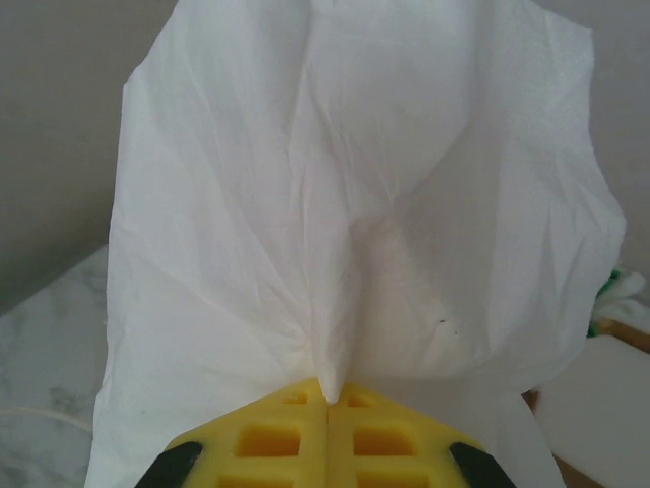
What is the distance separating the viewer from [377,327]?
0.105m

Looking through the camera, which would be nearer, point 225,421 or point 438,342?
point 225,421

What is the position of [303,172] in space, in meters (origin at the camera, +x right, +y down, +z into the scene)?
(-0.006, -0.019, 0.102)

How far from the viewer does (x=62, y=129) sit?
0.596 meters

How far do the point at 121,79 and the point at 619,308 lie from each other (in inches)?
28.52

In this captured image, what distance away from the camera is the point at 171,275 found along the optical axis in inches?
4.63

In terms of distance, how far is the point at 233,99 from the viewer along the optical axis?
0.361ft

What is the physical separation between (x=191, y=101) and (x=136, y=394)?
8.7 centimetres

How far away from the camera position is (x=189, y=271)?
11.4 centimetres

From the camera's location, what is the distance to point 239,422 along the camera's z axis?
7.0cm

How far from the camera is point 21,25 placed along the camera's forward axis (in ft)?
1.645

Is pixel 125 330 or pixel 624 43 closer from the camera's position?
pixel 125 330

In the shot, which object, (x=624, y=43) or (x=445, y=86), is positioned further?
(x=624, y=43)

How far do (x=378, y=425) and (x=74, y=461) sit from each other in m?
0.529

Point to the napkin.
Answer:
(355, 203)

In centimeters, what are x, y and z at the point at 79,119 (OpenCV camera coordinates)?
(-37.7, -19.6, 61.0)

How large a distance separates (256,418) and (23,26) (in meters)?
0.645

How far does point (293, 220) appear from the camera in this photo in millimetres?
100
